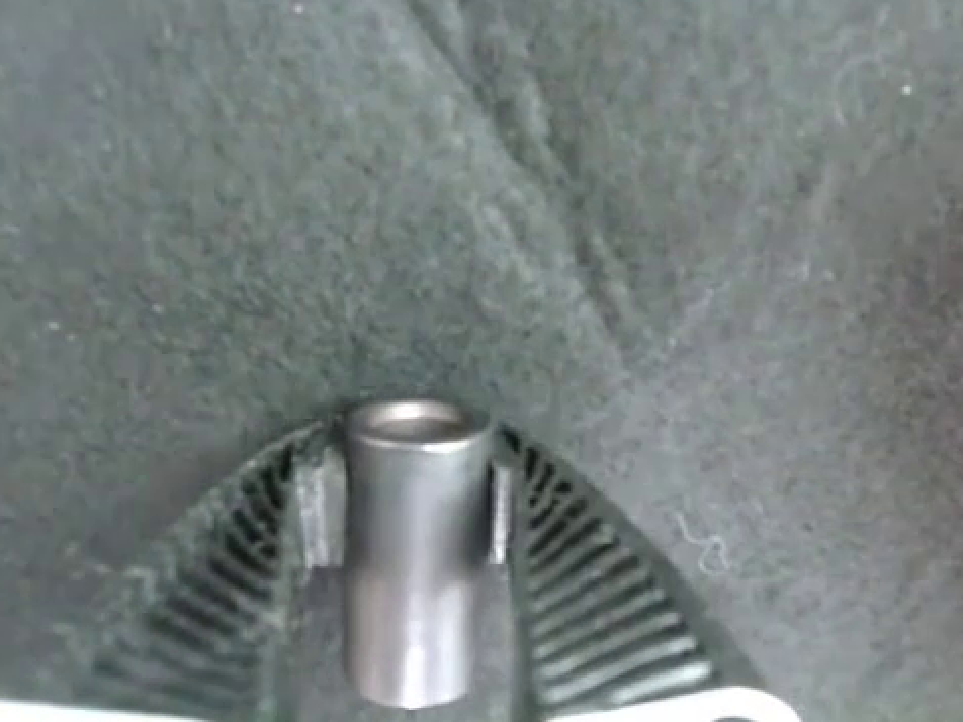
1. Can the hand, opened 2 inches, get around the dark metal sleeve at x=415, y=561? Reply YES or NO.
YES
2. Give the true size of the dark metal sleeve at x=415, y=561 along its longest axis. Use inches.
1.6 inches
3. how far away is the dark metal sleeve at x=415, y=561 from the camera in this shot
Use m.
0.118 meters
